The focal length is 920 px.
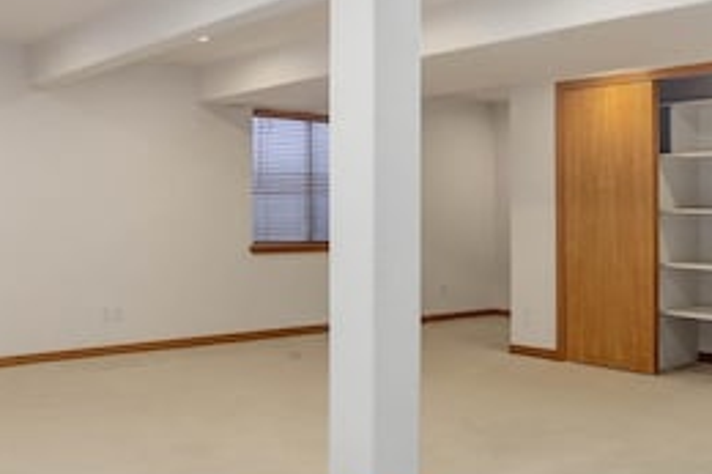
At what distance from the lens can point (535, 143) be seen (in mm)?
7454

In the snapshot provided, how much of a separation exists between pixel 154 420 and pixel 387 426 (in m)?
2.18

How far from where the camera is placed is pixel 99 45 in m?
6.21

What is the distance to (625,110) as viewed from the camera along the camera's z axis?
22.0 feet

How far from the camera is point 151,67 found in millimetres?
8064

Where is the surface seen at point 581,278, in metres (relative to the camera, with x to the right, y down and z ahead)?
(1.77, 0.32, 7.05)

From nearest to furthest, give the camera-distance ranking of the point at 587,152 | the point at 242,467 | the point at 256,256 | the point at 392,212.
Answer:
1. the point at 392,212
2. the point at 242,467
3. the point at 587,152
4. the point at 256,256

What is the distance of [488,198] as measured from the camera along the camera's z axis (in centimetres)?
1034

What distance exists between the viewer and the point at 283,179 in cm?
902

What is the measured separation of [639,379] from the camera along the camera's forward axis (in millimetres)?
6408

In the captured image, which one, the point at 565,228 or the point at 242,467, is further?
the point at 565,228

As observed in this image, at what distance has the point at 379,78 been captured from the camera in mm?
3607

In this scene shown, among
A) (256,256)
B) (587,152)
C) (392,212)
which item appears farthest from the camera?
(256,256)

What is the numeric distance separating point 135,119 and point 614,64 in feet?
13.4

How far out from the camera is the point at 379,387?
3.61 metres

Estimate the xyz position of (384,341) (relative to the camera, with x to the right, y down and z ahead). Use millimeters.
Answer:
(121, 408, 3630)

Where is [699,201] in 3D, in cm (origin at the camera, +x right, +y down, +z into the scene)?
(270, -28, 702)

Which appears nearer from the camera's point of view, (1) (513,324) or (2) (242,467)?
(2) (242,467)

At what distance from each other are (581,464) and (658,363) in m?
2.51

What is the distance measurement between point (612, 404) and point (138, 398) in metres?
3.01

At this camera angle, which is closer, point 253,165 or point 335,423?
point 335,423

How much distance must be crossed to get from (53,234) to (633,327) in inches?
182

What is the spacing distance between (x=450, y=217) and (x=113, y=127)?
3790 millimetres
